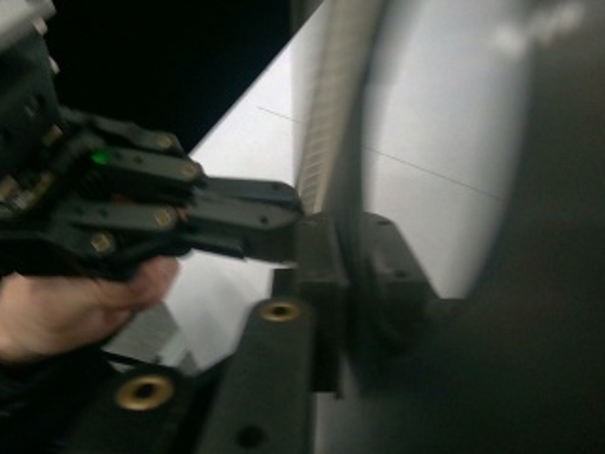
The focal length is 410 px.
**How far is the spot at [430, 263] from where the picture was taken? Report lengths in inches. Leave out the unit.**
9.0

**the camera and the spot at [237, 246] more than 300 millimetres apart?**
No.

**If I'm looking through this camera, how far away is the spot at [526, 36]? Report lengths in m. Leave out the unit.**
0.273

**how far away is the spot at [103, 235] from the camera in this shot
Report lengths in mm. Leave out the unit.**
142

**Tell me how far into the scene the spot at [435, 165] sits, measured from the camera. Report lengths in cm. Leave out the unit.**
26.2

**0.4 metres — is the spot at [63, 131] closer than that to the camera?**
Yes.

